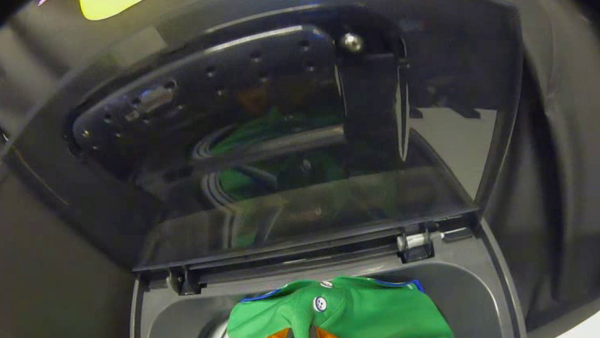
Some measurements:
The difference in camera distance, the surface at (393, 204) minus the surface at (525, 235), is -399 mm.
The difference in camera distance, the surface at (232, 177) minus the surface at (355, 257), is -46 mm.
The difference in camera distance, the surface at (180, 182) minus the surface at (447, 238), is -27 mm.
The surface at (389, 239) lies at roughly 206 mm from the camera.
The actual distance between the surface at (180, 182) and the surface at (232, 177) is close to 37 mm.
